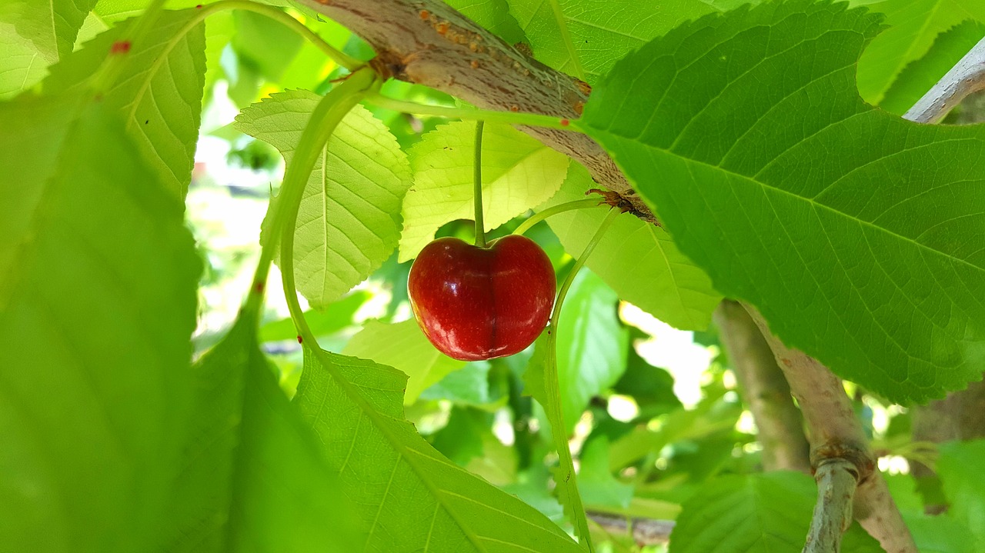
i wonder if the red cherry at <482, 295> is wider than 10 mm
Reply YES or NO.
YES.
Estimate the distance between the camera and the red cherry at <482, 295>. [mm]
Around 167 mm.
